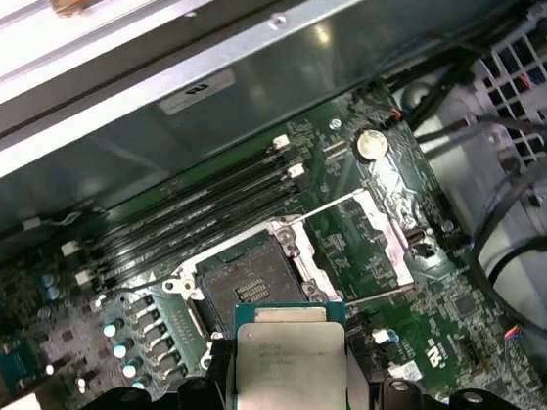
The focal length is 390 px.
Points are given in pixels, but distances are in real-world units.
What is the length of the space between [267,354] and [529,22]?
22.2 cm

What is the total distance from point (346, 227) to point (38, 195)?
178 mm

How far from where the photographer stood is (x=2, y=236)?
7.82 inches

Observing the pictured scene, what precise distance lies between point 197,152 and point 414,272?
0.16 m

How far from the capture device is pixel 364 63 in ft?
0.73

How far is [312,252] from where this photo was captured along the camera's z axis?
24.3 cm

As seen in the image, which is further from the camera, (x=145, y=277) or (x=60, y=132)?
(x=145, y=277)

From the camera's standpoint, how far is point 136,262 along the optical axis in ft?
0.83

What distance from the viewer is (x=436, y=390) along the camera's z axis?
255 millimetres

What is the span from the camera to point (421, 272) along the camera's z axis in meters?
0.26

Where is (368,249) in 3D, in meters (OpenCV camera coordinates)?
(0.063, 0.029, 0.258)

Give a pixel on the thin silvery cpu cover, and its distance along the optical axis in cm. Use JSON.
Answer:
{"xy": [388, 236], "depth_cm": 25.6}

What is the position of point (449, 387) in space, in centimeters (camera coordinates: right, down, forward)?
(11.6, 12.0, 25.6)

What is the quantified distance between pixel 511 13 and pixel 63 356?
1.177ft

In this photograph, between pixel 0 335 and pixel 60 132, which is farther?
pixel 0 335

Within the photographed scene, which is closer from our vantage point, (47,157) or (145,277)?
(47,157)

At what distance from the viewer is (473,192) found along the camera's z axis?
276 mm

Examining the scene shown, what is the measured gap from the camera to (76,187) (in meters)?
0.19
